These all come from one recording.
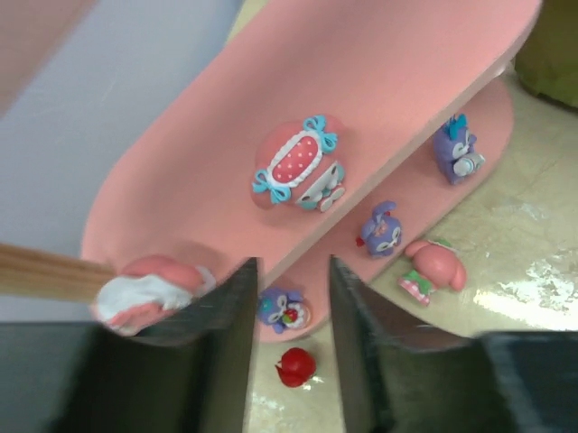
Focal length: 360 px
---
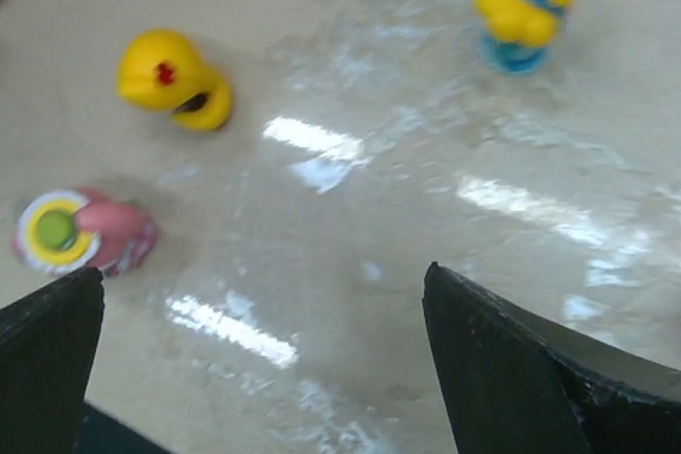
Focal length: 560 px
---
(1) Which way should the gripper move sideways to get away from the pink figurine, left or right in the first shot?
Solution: left
